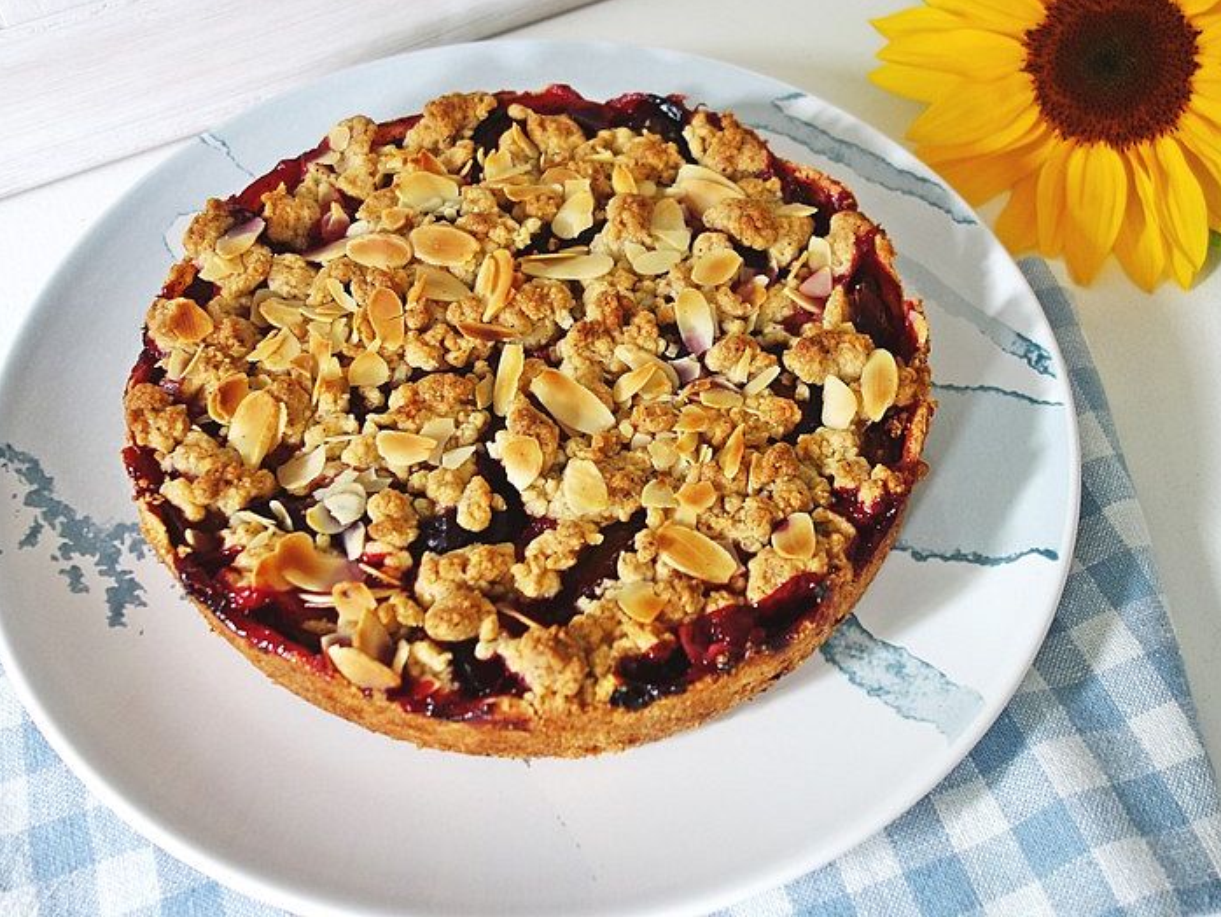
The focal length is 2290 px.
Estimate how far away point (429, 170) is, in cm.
68.5
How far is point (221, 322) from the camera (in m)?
0.65
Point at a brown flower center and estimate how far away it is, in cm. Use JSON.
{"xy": [1113, 60], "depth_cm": 72.5}
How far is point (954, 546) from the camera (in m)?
0.66
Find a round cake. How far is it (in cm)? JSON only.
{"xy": [529, 415], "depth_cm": 63.5}
